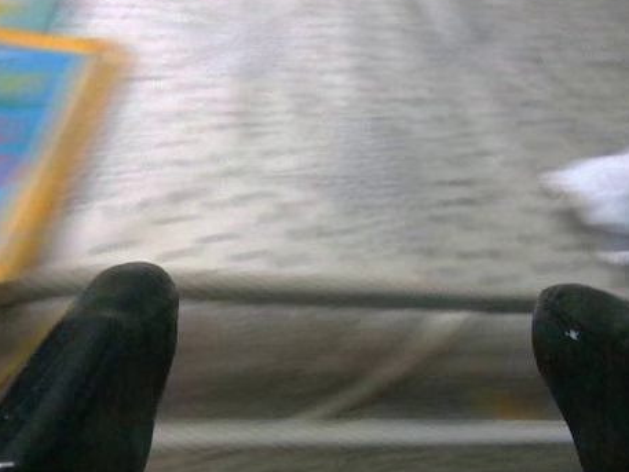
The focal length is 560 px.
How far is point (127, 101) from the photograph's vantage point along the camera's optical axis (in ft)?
1.008

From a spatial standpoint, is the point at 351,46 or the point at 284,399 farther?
the point at 351,46

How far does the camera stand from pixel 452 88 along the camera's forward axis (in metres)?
0.365

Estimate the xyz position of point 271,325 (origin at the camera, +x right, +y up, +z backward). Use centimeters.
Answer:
(-1.8, -3.7, -22.9)

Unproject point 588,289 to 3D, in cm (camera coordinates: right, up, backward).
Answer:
(4.7, -0.9, -9.4)

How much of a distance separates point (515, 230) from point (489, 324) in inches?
2.34

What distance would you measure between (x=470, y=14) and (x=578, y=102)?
122 millimetres

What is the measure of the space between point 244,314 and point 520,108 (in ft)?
0.784

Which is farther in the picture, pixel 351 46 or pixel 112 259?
pixel 351 46

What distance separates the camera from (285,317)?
0.753 feet

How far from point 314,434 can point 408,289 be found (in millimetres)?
80

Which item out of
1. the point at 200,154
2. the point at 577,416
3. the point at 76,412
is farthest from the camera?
the point at 200,154

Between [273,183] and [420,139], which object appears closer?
[273,183]

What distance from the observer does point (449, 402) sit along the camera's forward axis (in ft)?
0.839

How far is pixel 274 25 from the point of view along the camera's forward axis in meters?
0.389

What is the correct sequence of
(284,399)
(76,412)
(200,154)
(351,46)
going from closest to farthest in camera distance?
(76,412), (284,399), (200,154), (351,46)

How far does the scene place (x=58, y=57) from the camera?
0.310 meters

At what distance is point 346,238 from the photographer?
257mm

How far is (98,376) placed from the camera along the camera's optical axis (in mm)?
66

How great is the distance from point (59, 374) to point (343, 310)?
17.5 centimetres

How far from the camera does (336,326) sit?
9.16 inches

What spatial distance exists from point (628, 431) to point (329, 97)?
289mm

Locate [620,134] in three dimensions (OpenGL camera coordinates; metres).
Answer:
(0.195, 0.065, -0.356)
